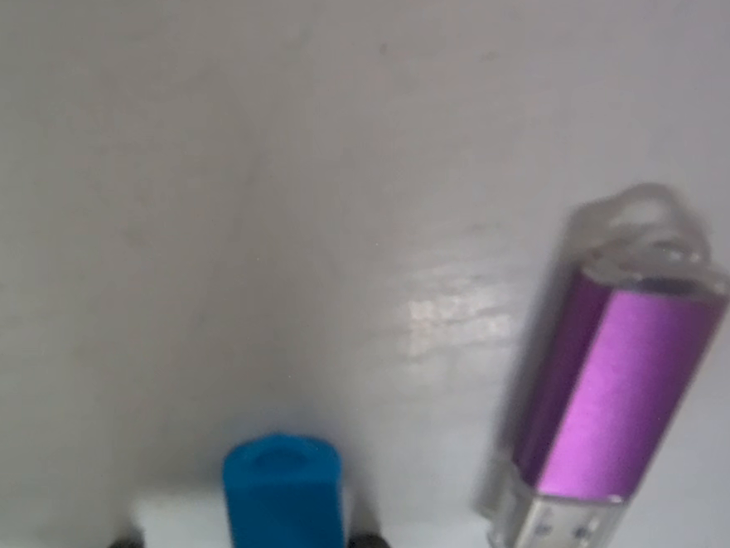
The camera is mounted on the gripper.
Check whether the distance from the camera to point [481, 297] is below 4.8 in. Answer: yes
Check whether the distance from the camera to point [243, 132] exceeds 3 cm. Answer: yes
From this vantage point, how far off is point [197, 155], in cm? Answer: approx. 6.2 cm
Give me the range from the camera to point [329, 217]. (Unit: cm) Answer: approx. 6.9 cm
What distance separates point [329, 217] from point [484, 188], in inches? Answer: approx. 0.7 in
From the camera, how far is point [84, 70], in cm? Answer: approx. 5.5 cm
